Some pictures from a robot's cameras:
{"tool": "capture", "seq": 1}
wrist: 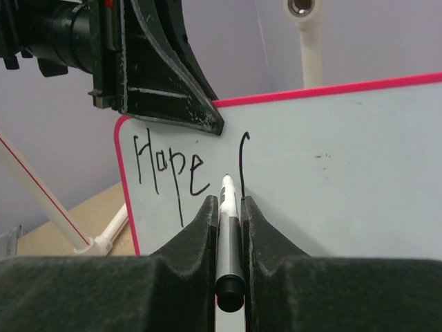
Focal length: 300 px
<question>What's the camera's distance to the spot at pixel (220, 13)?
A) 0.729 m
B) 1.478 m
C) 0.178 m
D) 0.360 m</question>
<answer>A</answer>
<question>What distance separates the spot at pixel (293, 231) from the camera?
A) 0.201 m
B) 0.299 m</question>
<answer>A</answer>
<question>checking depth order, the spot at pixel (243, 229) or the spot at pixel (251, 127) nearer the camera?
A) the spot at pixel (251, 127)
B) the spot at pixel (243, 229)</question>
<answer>B</answer>
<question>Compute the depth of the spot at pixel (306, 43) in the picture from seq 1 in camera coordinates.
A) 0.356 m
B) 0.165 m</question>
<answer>A</answer>
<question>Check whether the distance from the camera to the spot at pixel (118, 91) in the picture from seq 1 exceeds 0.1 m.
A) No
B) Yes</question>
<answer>B</answer>
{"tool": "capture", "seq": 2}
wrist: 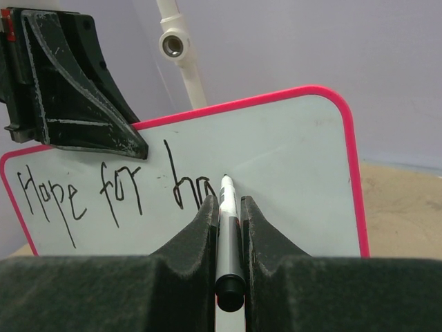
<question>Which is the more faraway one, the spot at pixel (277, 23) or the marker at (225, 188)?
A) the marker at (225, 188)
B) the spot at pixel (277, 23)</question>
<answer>B</answer>
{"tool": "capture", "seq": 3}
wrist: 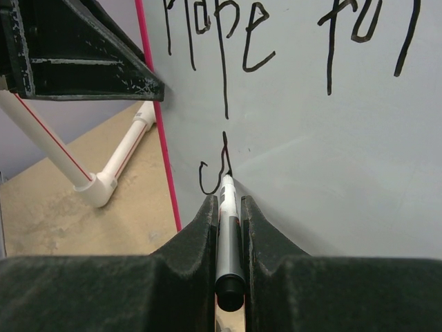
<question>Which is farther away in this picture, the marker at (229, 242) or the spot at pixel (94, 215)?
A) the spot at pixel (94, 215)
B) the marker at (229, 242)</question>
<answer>A</answer>
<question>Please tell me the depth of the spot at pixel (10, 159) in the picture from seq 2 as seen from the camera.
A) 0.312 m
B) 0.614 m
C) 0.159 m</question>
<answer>A</answer>
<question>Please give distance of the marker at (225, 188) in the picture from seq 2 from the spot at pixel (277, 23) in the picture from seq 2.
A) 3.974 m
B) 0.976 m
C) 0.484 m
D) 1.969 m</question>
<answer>C</answer>
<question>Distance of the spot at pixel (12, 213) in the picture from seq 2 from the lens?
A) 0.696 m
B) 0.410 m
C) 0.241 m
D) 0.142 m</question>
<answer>A</answer>
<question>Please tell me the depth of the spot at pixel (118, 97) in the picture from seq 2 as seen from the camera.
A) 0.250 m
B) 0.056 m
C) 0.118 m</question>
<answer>A</answer>
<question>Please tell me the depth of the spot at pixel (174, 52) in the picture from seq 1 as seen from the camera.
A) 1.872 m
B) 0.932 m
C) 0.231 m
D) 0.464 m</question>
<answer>C</answer>
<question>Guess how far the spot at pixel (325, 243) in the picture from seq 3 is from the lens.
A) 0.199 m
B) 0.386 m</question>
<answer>A</answer>
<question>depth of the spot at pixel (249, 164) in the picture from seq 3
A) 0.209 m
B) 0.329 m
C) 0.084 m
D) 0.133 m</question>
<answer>A</answer>
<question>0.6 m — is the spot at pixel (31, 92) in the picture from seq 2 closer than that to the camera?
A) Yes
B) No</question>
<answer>A</answer>
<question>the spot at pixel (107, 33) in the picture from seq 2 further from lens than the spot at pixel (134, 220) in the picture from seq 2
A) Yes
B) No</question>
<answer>A</answer>
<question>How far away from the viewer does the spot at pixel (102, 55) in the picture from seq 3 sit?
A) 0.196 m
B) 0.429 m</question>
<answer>A</answer>
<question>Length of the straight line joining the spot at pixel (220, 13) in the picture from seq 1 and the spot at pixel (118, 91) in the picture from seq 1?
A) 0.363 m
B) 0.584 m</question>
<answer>B</answer>
